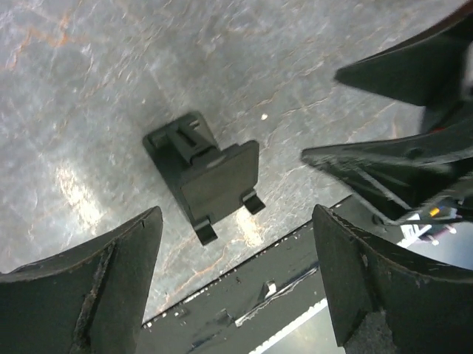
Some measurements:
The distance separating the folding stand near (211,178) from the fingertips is 6.2 centimeters.
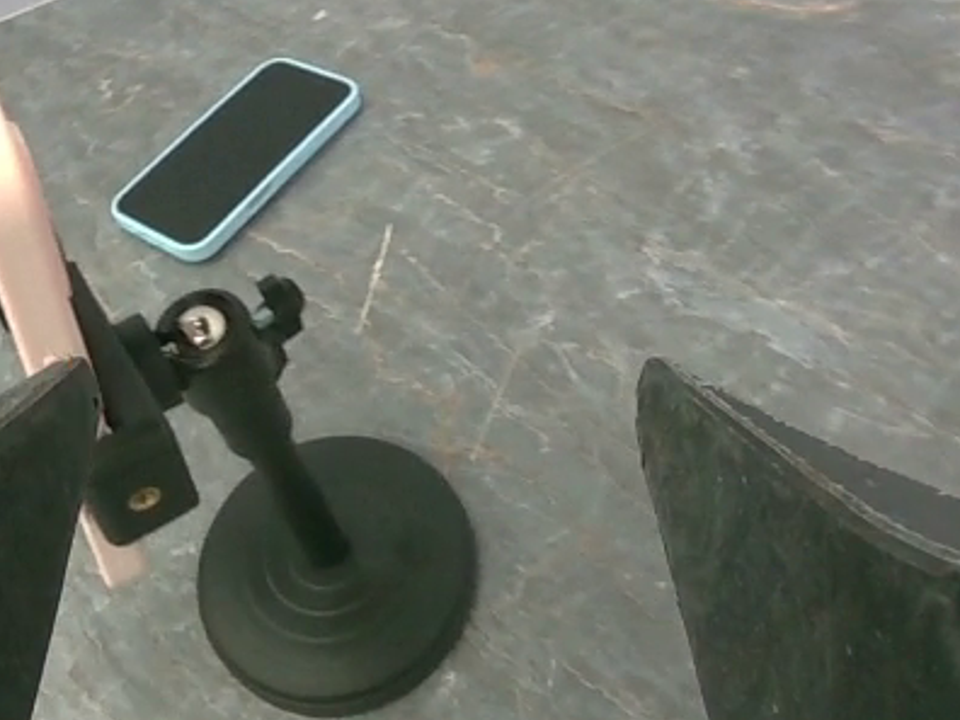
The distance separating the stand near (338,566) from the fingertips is 24.1 centimeters.
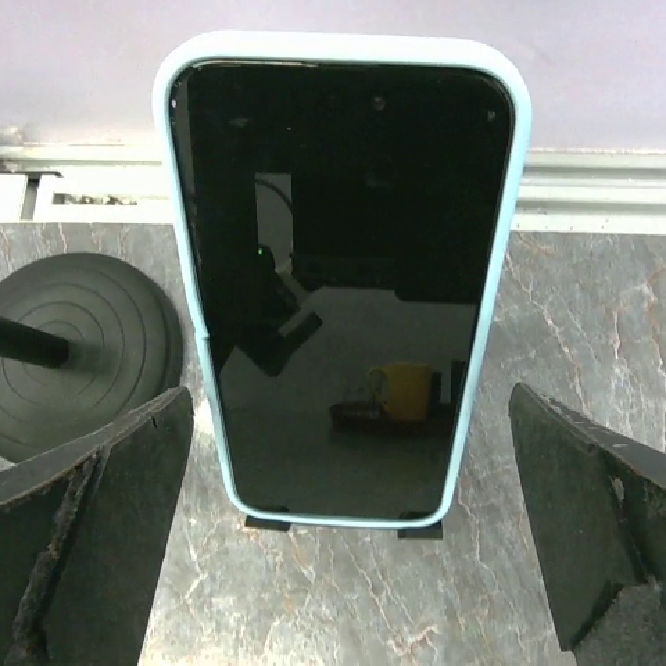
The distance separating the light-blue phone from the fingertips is 3.8 centimeters.
